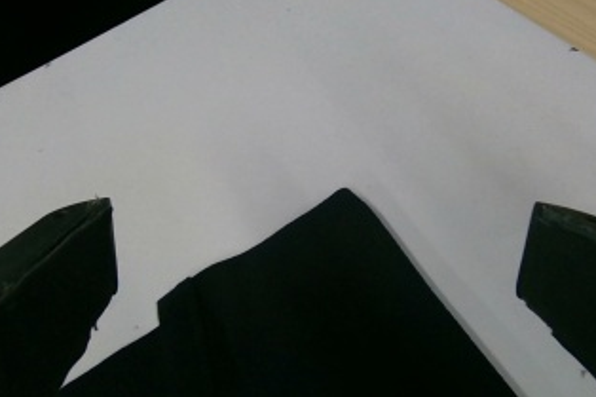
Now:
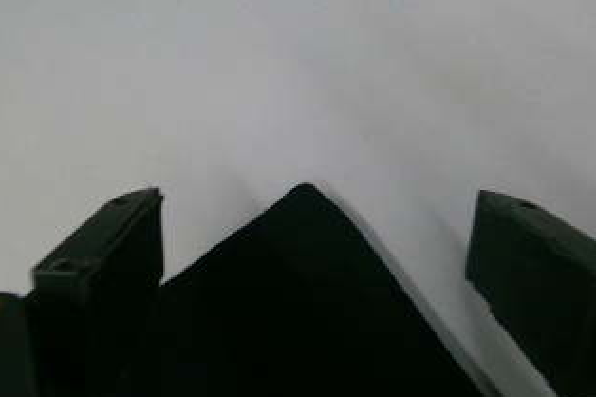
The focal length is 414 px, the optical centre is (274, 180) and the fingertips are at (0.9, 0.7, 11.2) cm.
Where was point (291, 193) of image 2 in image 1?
[332, 197]
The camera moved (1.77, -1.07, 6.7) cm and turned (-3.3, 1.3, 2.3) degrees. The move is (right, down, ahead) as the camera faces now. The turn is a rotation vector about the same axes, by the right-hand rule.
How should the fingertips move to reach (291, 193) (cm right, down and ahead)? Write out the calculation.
In image 1: (332, 197)
Lens distortion: small
With the camera's turn undone = (332, 197) rotated by (3.3, -1.3, -2.3) degrees = (323, 171)
Parallax in x = 323 - 291 = 32 px
Pixels from centre = 323 - 274 = 49 px
Depth = (focal length * move right - pixels from centre * move ahead) / parallax = (414 * 1.77 - 49 * 6.7) / 32 = (732.78 - 328.3) / 32 = 404.48 / 32 = 12.6 cm
Right of the camera = (x - centre x) * depth / focal length = (291 - 274) * 12.6 / 414 = 0.5 cm
Down from the camera = (y - centre y) * depth / focal length = (193 - 180) * 12.6 / 414 = 0.4 cm
Offset = (right, down, depth) - fingertips = (0.5, 0.4, 12.6) - (0.9, 0.7, 11.2) = (-0.4, -0.3, 1.4) cm
Between the fingers? maybe
